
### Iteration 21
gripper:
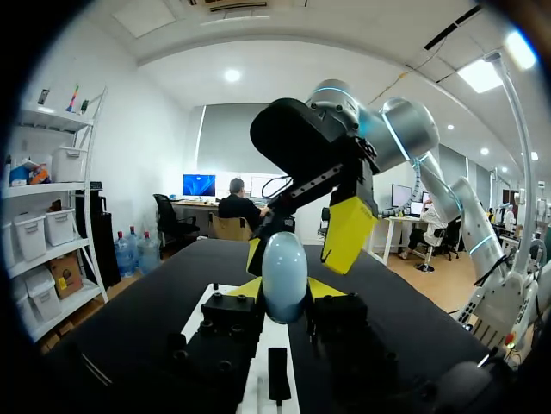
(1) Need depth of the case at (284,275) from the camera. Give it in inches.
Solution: 3.5 in
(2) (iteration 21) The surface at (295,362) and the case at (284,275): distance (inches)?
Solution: 7.2 in
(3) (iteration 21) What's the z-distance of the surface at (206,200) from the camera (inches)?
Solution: 101.5 in

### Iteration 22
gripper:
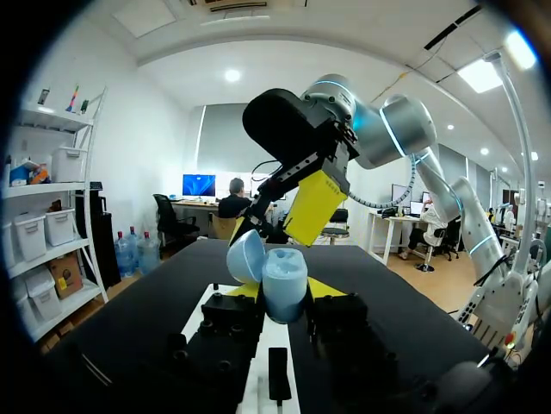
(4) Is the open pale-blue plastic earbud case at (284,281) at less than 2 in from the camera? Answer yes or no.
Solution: no
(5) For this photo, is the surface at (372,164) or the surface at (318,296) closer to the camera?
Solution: the surface at (318,296)
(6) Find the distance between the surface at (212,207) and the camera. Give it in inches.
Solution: 86.6 in

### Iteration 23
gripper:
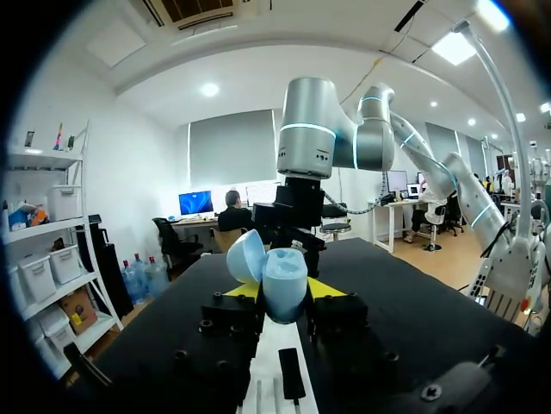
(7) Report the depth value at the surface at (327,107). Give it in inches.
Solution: 9.9 in
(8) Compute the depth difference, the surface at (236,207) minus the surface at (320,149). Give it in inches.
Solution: 66.4 in
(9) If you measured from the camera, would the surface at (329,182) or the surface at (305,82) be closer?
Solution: the surface at (305,82)
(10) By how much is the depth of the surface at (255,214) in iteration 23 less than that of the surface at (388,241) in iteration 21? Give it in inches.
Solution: 71.4 in

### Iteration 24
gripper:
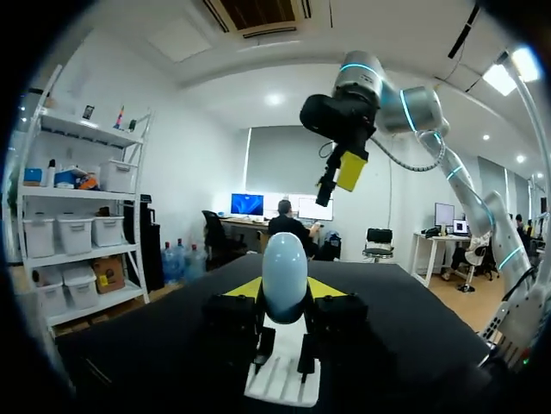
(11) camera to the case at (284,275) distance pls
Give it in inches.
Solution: 3.6 in
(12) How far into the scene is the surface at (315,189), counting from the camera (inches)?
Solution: 117.0 in

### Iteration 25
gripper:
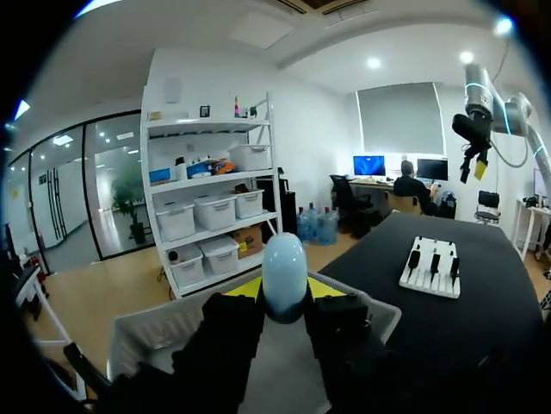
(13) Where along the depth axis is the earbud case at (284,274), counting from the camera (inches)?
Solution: 3.5 in
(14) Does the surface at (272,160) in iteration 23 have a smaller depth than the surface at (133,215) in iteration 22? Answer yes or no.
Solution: no
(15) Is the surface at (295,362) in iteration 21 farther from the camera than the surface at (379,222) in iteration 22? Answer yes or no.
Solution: no
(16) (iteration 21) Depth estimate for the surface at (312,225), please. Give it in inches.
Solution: 115.9 in
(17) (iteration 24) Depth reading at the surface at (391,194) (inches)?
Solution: 103.6 in
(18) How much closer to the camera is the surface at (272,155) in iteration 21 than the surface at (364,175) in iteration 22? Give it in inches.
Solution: 100.4 in
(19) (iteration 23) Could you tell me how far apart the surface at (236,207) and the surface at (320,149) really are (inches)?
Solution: 70.2 in
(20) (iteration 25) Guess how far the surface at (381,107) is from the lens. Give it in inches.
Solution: 100.4 in
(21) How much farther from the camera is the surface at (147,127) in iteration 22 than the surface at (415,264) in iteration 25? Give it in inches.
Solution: 56.8 in
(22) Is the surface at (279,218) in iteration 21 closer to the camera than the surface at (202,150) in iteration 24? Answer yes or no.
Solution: yes
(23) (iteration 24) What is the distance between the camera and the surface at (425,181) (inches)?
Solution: 88.8 in
